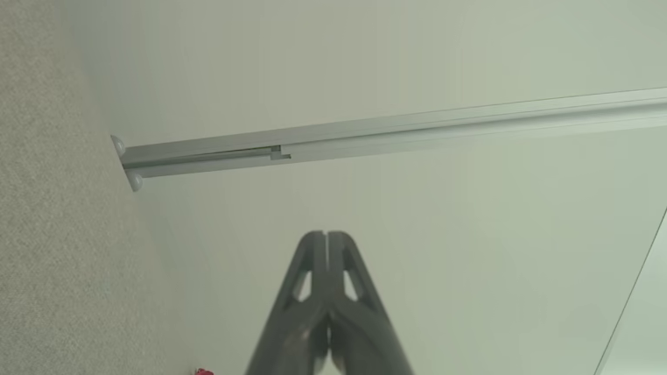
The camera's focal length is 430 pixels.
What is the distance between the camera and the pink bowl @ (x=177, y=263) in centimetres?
not found

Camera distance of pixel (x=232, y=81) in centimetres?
58.6 cm

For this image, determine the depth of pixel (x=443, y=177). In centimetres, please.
68.7 cm

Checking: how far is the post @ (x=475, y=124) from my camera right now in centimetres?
64.3 cm

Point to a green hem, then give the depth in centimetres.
can't see any green hem

